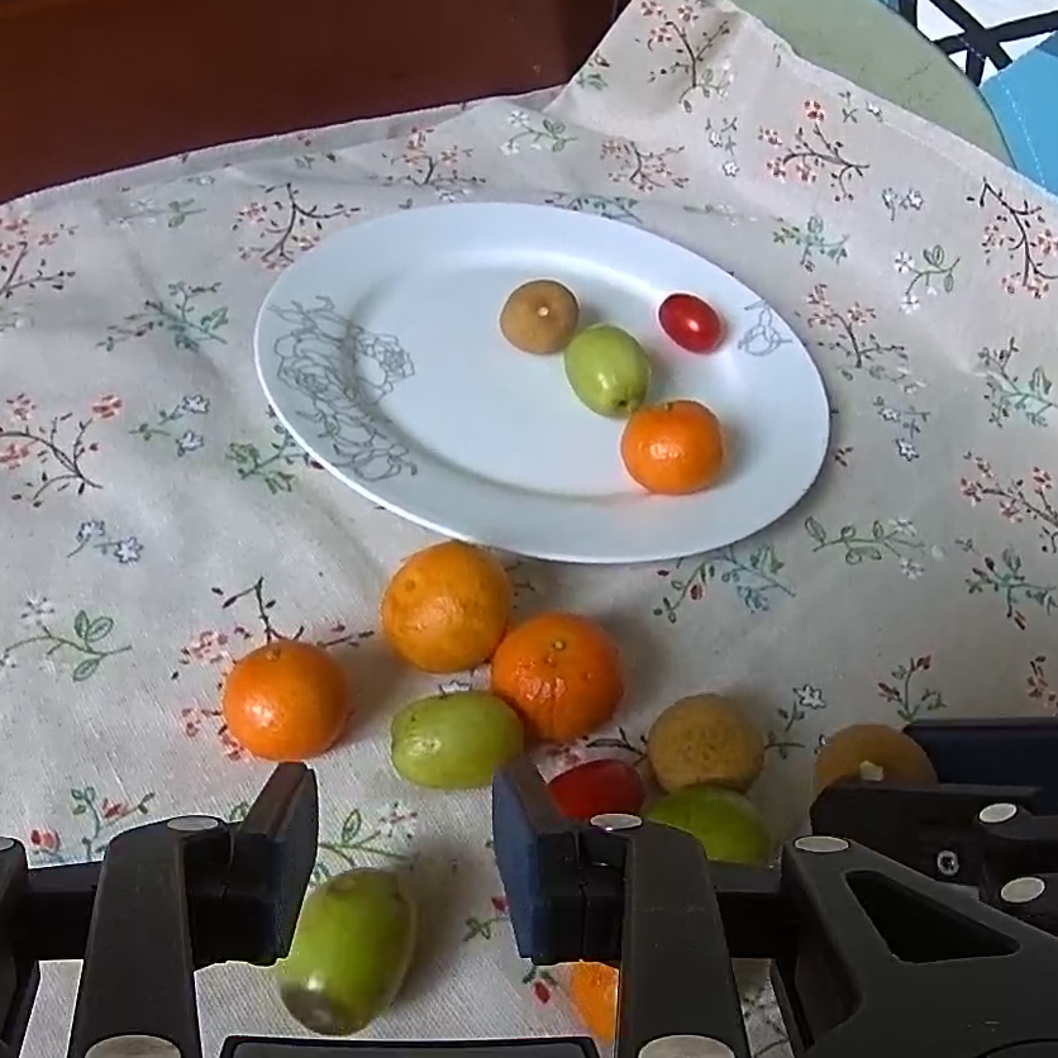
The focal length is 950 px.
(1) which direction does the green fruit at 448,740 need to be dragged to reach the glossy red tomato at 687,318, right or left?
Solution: right
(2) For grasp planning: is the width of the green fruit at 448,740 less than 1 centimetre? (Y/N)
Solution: N
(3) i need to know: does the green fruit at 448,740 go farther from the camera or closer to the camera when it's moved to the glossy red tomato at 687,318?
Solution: farther
